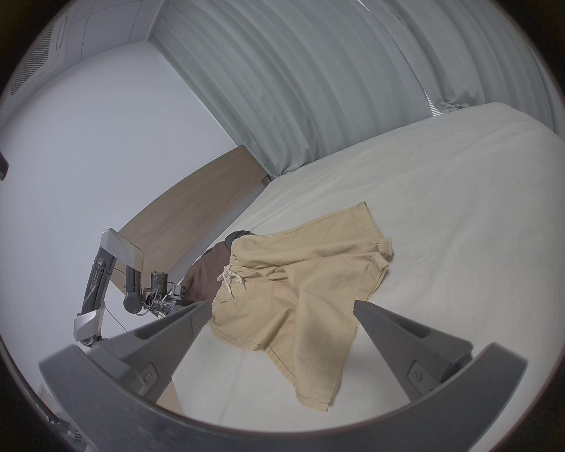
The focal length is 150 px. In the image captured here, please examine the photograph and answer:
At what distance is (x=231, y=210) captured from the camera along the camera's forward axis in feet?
3.939

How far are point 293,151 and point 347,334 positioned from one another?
1.308 meters

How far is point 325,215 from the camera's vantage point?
443 millimetres

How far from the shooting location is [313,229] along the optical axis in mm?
434

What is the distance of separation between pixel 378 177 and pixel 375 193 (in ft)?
0.339

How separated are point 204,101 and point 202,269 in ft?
5.171

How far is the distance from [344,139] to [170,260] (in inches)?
56.78

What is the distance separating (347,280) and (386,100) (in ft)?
3.641

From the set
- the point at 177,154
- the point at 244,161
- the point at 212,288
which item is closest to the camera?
the point at 212,288

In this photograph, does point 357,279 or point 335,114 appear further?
point 335,114

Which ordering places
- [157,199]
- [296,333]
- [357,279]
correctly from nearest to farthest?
1. [296,333]
2. [357,279]
3. [157,199]

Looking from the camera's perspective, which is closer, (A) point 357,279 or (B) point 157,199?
(A) point 357,279

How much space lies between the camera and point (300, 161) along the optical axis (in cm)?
124.0

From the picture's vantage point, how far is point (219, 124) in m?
1.286

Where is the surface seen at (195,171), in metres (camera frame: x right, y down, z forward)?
(-0.656, -0.415, 1.020)

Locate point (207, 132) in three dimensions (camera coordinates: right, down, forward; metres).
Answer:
(-0.694, -0.873, 1.197)

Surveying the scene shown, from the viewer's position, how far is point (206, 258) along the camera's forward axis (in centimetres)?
59.1

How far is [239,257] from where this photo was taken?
1.346 feet

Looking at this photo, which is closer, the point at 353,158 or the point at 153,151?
the point at 353,158

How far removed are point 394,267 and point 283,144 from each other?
4.185 feet

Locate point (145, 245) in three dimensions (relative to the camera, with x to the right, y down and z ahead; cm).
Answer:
(-82.4, 11.3, 72.7)

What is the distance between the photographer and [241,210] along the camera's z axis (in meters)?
1.269

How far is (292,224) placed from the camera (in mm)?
532
